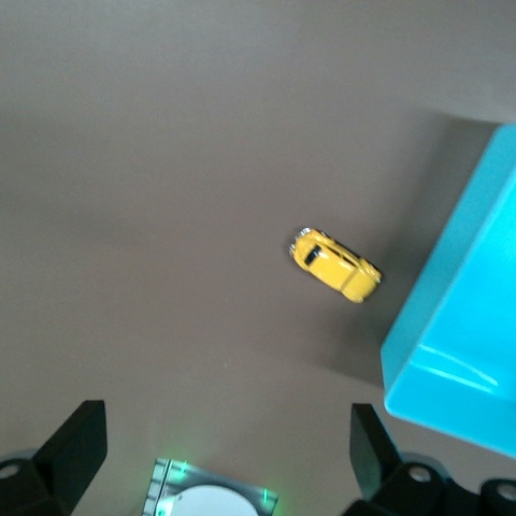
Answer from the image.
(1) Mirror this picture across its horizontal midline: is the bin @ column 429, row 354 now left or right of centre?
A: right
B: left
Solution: A
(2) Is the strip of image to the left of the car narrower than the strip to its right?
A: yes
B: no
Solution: B
